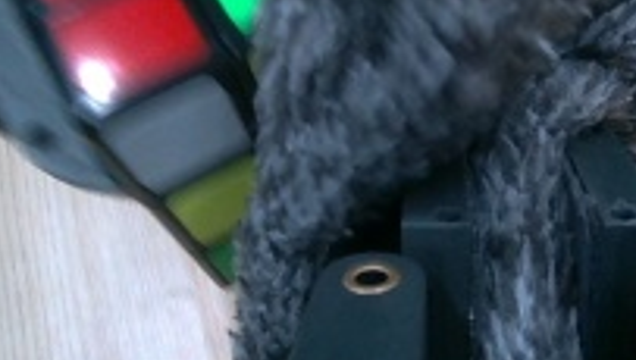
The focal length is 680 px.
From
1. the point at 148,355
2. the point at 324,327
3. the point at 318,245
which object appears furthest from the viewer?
the point at 148,355

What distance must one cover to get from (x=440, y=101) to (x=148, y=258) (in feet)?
0.50

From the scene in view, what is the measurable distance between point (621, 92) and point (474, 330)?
0.04m

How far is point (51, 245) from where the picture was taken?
219 mm

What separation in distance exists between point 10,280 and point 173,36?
149 millimetres

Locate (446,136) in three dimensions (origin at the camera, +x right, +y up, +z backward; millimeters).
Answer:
(15, 5, -79)

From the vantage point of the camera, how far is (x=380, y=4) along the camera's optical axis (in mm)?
72

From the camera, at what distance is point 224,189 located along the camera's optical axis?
0.327 feet

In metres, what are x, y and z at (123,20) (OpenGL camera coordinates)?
(-0.024, 0.021, -0.092)

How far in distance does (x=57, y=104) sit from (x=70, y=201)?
136 millimetres

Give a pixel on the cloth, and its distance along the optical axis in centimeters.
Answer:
(509, 7), 7.1 centimeters

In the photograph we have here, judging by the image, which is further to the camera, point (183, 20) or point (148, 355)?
point (148, 355)

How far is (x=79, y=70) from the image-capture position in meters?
0.09

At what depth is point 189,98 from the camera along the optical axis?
91mm

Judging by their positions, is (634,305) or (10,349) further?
(10,349)

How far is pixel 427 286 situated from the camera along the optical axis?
70 millimetres

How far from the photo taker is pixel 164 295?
204 mm

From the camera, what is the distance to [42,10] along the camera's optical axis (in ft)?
0.31
